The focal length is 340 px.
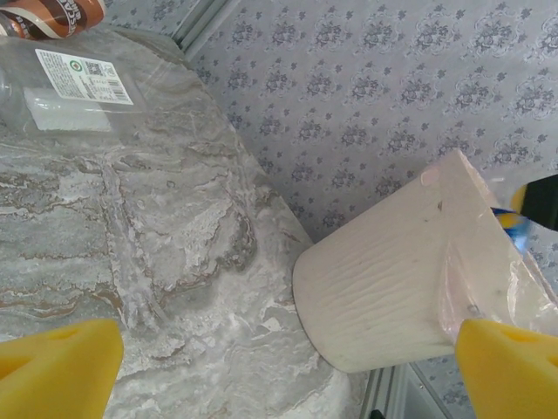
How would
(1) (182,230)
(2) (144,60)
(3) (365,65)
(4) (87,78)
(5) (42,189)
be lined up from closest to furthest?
(5) (42,189)
(4) (87,78)
(1) (182,230)
(2) (144,60)
(3) (365,65)

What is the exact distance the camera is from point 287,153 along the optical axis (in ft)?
2.33

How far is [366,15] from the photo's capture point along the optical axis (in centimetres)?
57.4

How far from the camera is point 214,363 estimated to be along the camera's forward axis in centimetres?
37.1

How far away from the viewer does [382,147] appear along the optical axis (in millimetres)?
632

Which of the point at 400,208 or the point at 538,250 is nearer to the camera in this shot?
the point at 400,208

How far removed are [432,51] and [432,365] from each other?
0.61 meters

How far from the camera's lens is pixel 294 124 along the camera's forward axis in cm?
68.5

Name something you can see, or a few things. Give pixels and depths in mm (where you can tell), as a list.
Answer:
- brown bottle (48, 16): 379 mm
- white-labelled clear bottle (71, 87)

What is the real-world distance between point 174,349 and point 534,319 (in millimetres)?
373

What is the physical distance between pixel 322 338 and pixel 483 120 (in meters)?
0.43

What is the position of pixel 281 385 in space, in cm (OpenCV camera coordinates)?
(-0.3, 21.9, 42.5)

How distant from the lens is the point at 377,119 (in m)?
0.62

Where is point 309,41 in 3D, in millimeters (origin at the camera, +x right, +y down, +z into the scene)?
(49, -308, 623)

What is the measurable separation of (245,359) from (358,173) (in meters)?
0.41

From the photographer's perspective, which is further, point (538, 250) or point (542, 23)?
point (538, 250)

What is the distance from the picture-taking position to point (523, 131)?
1.764 feet

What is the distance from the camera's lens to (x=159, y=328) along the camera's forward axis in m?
0.34
